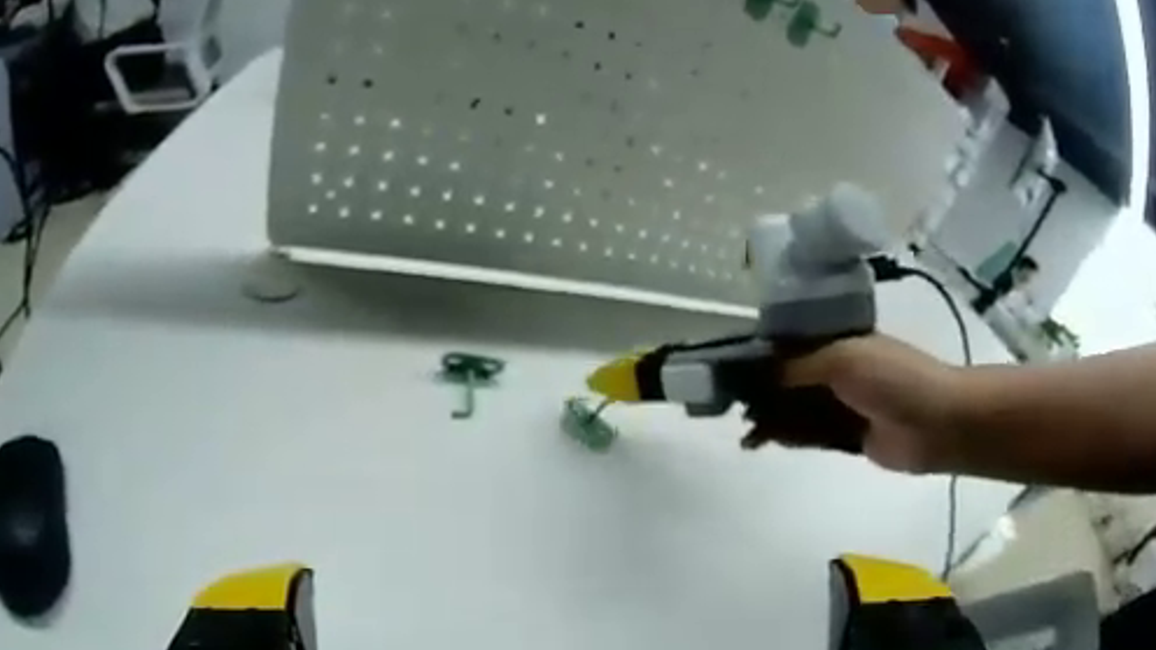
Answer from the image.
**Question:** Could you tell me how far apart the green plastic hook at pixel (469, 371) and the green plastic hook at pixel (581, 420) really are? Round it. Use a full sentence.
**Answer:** The Euclidean distance from the green plastic hook at pixel (469, 371) to the green plastic hook at pixel (581, 420) measures 8 centimetres.

